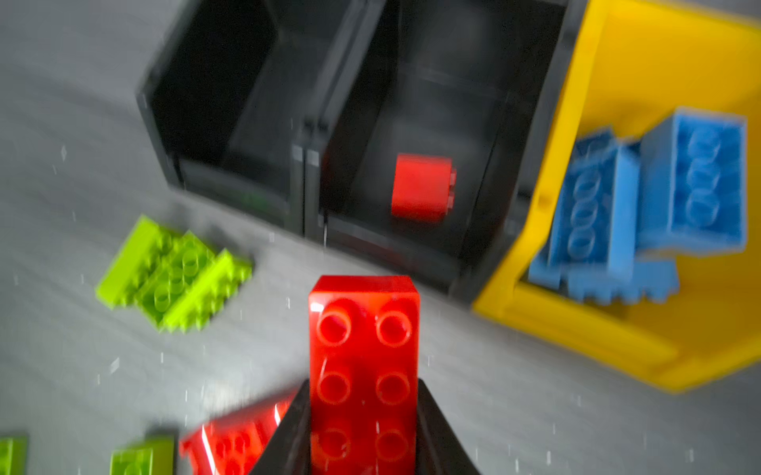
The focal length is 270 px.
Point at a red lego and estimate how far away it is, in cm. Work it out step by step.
Pixel: (363, 310)
Edge pixels: (310, 375), (417, 375)
Apparent size = 417 - 310 = 107 px
True size: about 2.9 cm
Depth = focal length * true size / apparent size = 270 * 2.9 / 107 = 7.3 cm
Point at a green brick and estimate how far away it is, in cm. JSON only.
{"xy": [146, 246], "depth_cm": 20.2}
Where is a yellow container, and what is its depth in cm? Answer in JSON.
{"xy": [659, 56], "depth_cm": 15.7}
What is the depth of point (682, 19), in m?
0.14
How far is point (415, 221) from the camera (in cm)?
21.1
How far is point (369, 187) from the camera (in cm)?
22.0
